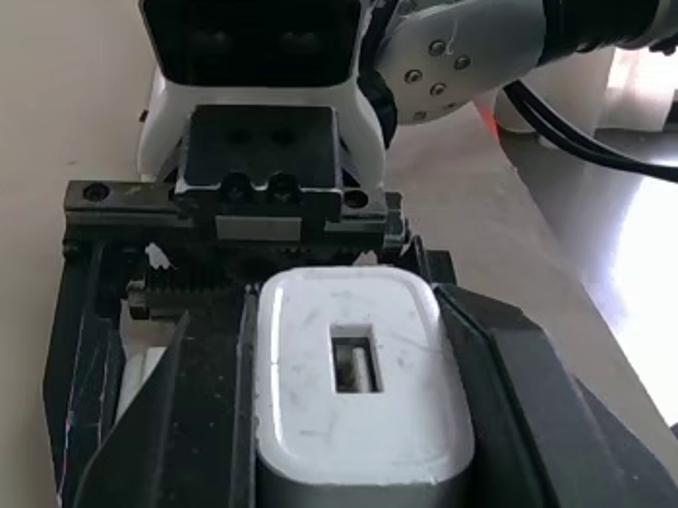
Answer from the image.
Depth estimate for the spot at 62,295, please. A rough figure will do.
148mm

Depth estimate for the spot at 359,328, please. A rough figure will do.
85mm

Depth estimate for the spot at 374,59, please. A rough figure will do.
237mm

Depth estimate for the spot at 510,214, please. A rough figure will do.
275mm

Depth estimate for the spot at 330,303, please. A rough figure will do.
87mm

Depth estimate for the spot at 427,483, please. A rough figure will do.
71mm

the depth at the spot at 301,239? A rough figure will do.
164mm

